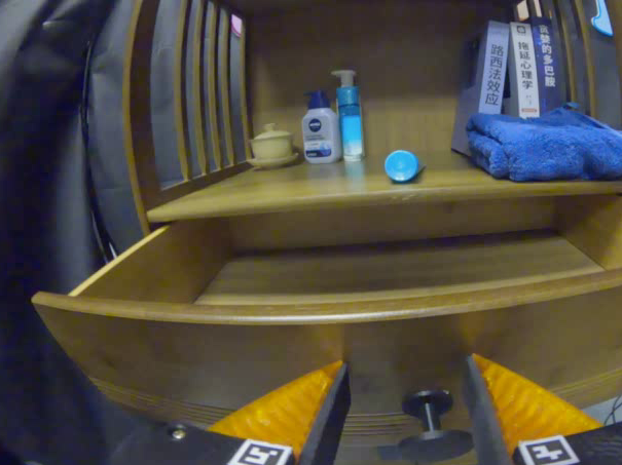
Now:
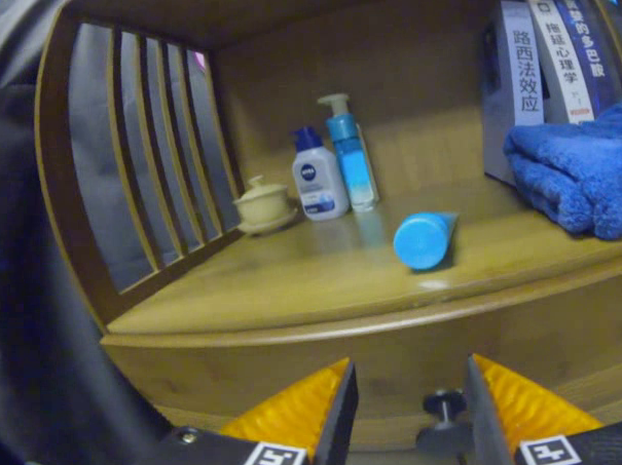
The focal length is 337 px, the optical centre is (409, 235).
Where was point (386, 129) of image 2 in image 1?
[379, 103]
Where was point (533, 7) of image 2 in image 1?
[512, 28]
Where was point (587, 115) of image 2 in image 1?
[534, 113]
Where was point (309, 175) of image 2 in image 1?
[315, 127]
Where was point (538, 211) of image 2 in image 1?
[480, 168]
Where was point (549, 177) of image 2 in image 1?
[487, 142]
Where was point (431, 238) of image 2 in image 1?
[408, 163]
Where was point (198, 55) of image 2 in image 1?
[238, 21]
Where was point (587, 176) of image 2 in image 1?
[507, 141]
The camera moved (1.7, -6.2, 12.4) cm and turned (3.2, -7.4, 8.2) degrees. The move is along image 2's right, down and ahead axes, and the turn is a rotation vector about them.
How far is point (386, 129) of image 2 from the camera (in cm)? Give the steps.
Match in image 1: (379, 103)
Lens distortion: too large to triangulate
Depth by eye ≈ 48.1 cm
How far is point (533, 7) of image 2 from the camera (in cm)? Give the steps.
Match in image 1: (512, 28)
Lens distortion: too large to triangulate
Depth by eye ≈ 27.3 cm
